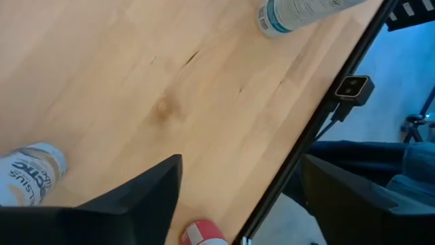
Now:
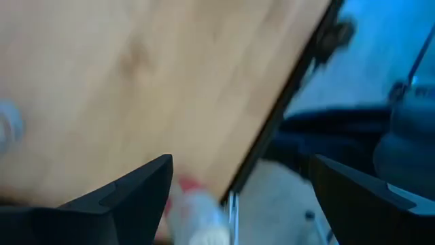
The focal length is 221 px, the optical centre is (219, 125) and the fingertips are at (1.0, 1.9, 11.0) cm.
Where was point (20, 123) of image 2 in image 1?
[65, 164]
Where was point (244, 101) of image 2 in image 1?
[263, 149]
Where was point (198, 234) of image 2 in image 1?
out of view
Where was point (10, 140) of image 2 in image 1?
[57, 179]
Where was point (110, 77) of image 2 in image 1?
[144, 125]
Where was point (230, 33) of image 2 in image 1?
[254, 86]
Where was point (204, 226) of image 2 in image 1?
out of view
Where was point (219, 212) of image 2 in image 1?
out of view
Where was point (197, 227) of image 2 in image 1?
out of view
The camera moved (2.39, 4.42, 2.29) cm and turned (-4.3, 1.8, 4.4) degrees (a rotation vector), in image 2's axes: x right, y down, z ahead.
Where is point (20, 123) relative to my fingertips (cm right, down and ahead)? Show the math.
Match in image 1: (65, 164)
Lens distortion: small
Corrected for the turn = (65, 164) rotated by (4.3, -1.8, -4.4) degrees = (59, 160)
Parallax in x = 59 − 20 = 39 px
Pixels from centre = 59 − 219 = -160 px
Depth = (focal length × move right − pixels from centre × move ahead) ÷ parallax = (221 × 2.39 − (-160) × 2.29) ÷ 39 = (528.19 − (-366.4)) ÷ 39 = 894.59 ÷ 39 = 22.9 cm
Right of the camera ≈ -20.9 cm
Down from the camera ≈ -0.2 cm
From the fingertips = (right, down, depth) − fingertips = (-20.9, -0.2, 22.9) − (1.0, 1.9, 11.0) = (-21.9, -2.1, 11.9) cm
Would closing now pinch that exact spot? no
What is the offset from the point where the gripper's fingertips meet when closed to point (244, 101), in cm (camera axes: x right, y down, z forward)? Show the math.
Match in image 1: (263, 149)
Lens distortion: small
Corrected for the turn = (263, 149) rotated by (4.3, -1.8, -4.4) degrees = (257, 129)
Parallax in y = 129 − 101 = 28 px
Pixels from centre = 129 − 125 = 4 px
Depth = (focal length × move down − pixels from centre × move ahead) ÷ parallax = (221 × 4.42 − 4 × 2.29) ÷ 28 = (976.82 − 9.16) ÷ 28 = 967.66 ÷ 28 = 34.6 cm
Right of the camera = (x − centre x) × depth ÷ focal length = (244 − 219) × 34.6 ÷ 221 = 3.9 cm
Down from the camera = (y − centre y) × depth ÷ focal length = (101 − 125) × 34.6 ÷ 221 = -3.8 cm
From the fingertips = (right, down, depth) − fingertips = (3.9, -3.8, 34.6) − (1.0, 1.9, 11.0) = (2.9, -5.7, 23.6) cm
Would closing now pinch that exact spot? no
